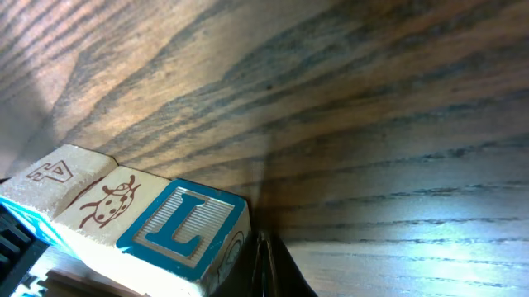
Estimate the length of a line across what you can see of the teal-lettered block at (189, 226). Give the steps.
Actual size ≈ 2.8 cm
Edge pixels: (165, 270), (211, 188)
Apparent size = √((211 − 165)² + (270 − 188)²) = 94 px
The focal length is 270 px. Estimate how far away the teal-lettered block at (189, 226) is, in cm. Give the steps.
Depth = focal length × actual size ÷ apparent size = 270 × 2.8 ÷ 94 = 8.0 cm
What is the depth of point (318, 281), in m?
0.10
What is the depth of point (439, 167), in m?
0.06
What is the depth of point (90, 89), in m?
0.09
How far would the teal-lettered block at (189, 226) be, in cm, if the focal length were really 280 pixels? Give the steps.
Depth = focal length × actual size ÷ apparent size = 280 × 2.8 ÷ 94 = 8.3 cm
